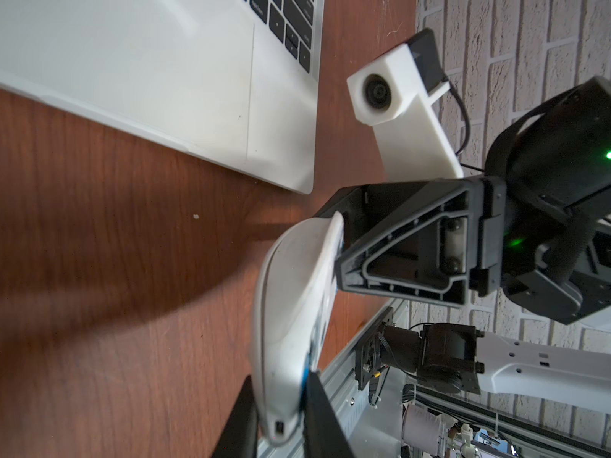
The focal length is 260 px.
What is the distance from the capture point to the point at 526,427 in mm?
690

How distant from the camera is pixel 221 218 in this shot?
6.03 inches

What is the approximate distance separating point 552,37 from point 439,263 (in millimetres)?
696

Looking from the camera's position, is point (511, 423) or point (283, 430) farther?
point (511, 423)

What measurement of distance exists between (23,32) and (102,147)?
36mm

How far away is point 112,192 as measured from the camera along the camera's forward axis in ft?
0.33

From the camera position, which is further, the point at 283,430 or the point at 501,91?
the point at 501,91

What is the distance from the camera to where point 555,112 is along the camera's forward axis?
0.603 ft

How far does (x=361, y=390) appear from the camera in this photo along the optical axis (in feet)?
1.30

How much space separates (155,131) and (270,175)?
0.264 ft

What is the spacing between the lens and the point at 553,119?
7.22 inches

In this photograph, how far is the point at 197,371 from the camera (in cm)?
14.3

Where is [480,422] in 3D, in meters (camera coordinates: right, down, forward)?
(0.478, 0.498, 0.739)

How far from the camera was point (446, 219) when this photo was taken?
0.477 feet

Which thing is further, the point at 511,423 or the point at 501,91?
the point at 511,423

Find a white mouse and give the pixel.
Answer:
(286,297)

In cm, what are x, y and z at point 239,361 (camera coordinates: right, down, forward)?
(-4.7, 8.7, 17.4)

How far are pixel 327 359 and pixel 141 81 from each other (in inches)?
11.69
